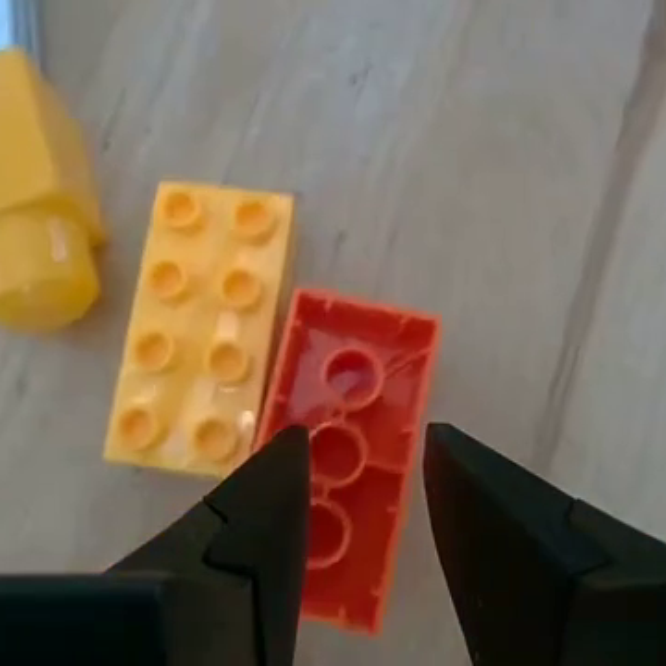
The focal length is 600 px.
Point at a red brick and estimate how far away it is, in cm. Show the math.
Position in the image: (345, 450)
Edge pixels: (301, 612), (369, 303)
Span in the image = sqrt((369 - 301)**2 + (612 - 303)**2) = 316 px
Actual span ~ 5.8 cm
Distance from the camera = focal length * actual span / span in the image = 600 * 5.8 / 316 = 11.0 cm
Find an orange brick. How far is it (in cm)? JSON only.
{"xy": [202, 319], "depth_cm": 13.1}
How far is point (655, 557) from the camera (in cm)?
6.0
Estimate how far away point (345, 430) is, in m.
0.110
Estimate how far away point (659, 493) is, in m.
0.139
